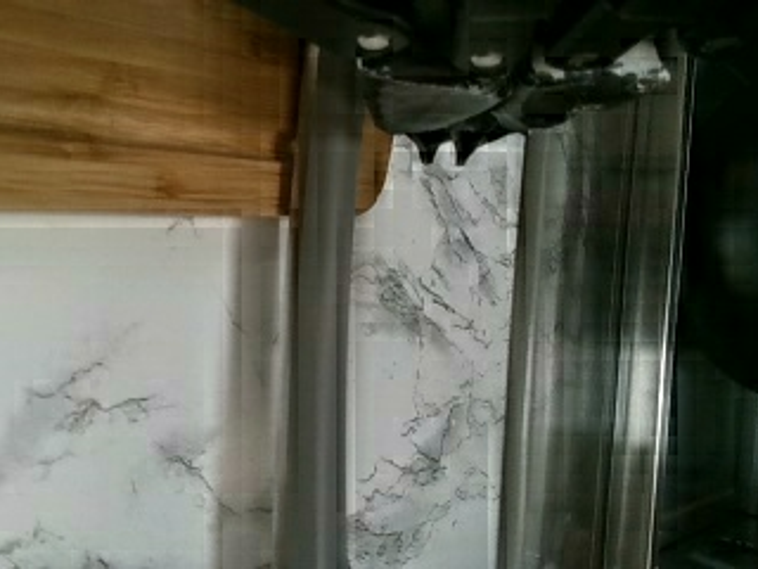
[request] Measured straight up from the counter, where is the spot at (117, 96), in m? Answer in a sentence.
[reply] Relative to the counter, the height of the spot at (117, 96) is 0.019 metres.
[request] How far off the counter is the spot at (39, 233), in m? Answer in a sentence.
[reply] Measured up from the counter, the spot at (39, 233) is at 0.000 metres.
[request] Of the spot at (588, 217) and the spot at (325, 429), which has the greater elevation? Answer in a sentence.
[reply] The one that's higher is the spot at (325, 429).
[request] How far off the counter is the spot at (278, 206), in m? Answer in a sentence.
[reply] Measured up from the counter, the spot at (278, 206) is at 0.019 metres.
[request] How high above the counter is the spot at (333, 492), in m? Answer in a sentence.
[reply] Measured up from the counter, the spot at (333, 492) is at 0.040 metres.
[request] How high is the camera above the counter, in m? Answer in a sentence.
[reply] The camera is 0.163 metres above the counter.
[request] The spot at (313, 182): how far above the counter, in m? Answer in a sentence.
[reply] Relative to the counter, the height of the spot at (313, 182) is 0.030 metres.
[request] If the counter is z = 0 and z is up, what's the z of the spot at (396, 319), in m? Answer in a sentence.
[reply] The spot at (396, 319) is 0.000 metres above the counter.
